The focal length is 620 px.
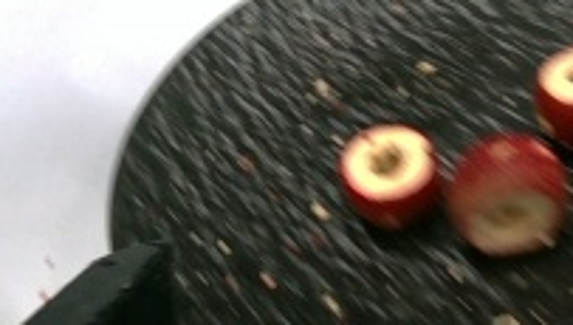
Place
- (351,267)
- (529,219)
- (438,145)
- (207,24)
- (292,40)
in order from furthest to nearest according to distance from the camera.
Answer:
1. (207,24)
2. (292,40)
3. (438,145)
4. (351,267)
5. (529,219)

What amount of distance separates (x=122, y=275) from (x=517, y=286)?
0.109m

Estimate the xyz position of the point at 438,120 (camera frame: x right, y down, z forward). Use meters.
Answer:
(0.051, -0.014, 0.201)

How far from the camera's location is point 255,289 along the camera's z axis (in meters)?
0.176

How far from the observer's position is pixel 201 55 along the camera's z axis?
0.246 m

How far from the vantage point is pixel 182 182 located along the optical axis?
8.30 inches

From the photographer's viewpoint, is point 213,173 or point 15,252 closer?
point 213,173

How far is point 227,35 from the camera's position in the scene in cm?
25.1

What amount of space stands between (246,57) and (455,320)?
136 mm

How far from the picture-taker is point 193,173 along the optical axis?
0.699 ft

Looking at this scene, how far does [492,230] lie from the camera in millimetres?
147

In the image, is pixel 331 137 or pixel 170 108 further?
pixel 170 108

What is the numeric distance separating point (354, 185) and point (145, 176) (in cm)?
7.6

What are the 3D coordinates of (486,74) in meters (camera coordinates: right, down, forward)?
(0.069, -0.030, 0.206)

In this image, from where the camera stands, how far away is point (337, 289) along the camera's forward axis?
0.169 m

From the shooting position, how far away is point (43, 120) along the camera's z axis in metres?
0.292

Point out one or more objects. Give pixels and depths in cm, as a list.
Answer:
- plate [252, 117]: 22.7 cm

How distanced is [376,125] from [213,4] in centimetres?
13.8
